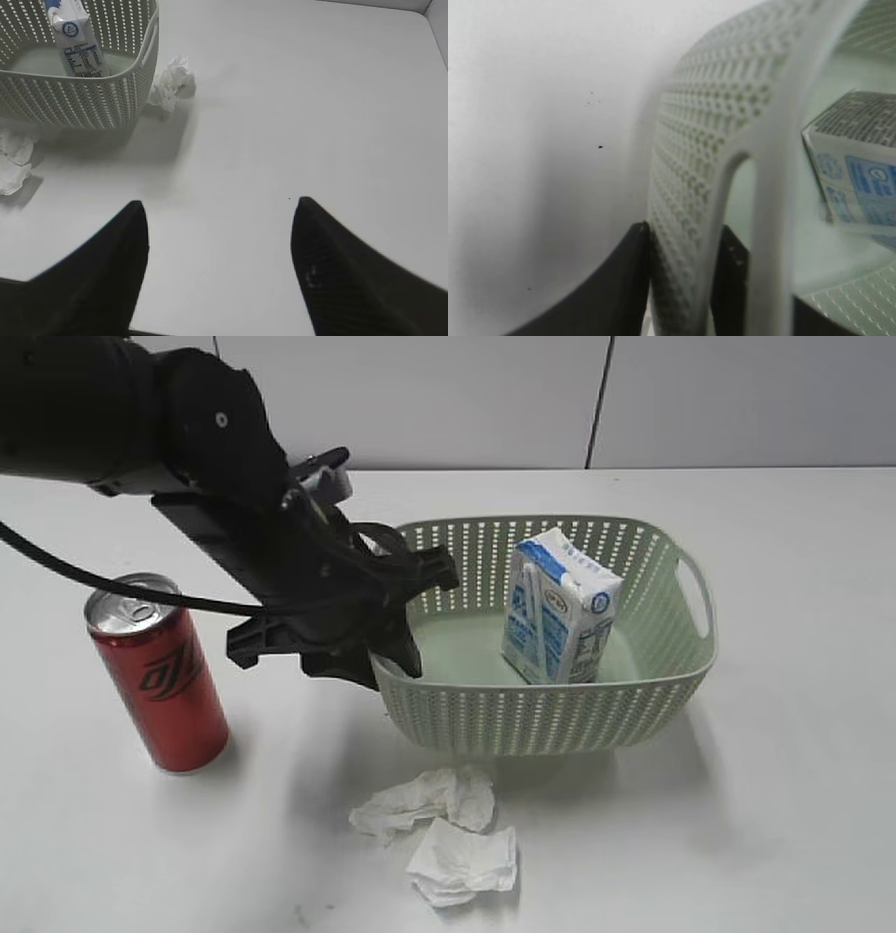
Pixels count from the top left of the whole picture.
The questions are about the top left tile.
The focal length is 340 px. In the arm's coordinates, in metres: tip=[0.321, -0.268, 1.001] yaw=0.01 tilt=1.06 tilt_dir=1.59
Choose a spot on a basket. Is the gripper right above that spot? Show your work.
Basket: at (84, 98)
Spot straight below the gripper: (223, 332)
Offset right in the image ≈ -0.121 m
Offset up in the image ≈ 0.176 m
Image right, in the arm's axes = (cos(yaw), sin(yaw)) = (cos(0.01), sin(0.01)) = (1.000, 0.010)
Image up, in the arm's axes = (-sin(yaw), cos(yaw)) = (-0.010, 1.000)
Move = offset right × image right + offset up × image up = -0.121 × (1.000, 0.010) + 0.176 × (-0.010, 1.000) = (-0.123, 0.175) m
New position = tip + move = (0.321, -0.268) + (-0.123, 0.175) = (0.198, -0.093) m
Distance to move = √((-0.123)² + 0.175²) = 0.214 m
Lined up (within 0.02 m)? 0.214 ≥ 0.02, so no
